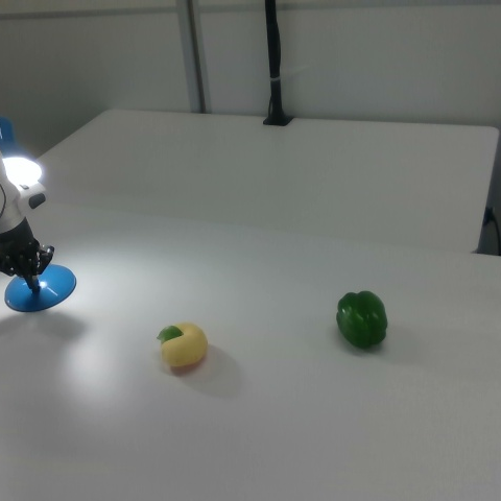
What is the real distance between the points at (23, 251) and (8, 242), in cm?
5.3
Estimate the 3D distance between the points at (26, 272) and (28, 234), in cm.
9.8
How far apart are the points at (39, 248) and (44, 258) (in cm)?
2.0
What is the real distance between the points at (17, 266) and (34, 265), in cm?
3.7
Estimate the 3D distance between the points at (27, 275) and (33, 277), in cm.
1.5
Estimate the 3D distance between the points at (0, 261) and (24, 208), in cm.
15.4
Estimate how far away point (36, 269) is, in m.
1.18
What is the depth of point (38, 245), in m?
1.15
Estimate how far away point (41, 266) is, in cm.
116.8
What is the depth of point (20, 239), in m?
1.10
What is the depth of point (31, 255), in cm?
114.7
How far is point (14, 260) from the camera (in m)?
1.15
